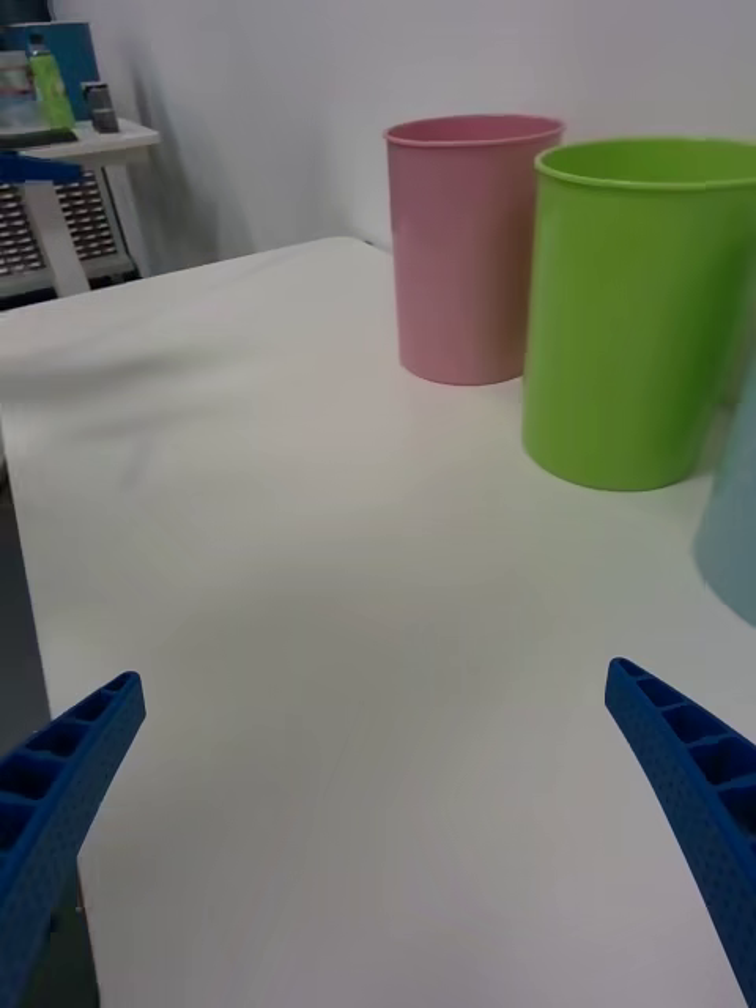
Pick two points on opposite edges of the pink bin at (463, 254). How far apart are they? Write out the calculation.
Real size ≈ 27.1 cm
Edge pixels: (474, 115), (474, 385)
Apparent size = 385 − 115 = 270 px
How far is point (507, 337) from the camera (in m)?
0.611
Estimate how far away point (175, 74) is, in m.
1.535
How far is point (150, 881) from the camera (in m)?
0.282
